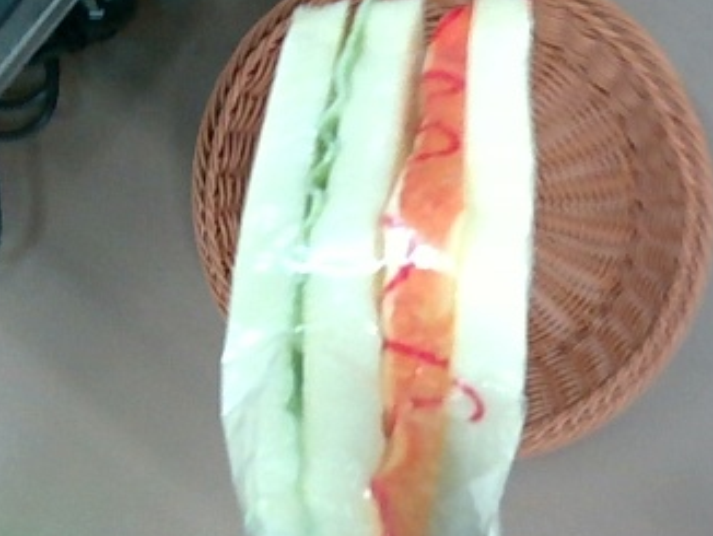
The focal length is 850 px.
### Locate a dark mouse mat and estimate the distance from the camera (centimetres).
I can't answer that: there isn't a dark mouse mat in the photo.

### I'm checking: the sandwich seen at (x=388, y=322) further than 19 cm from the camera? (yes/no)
No

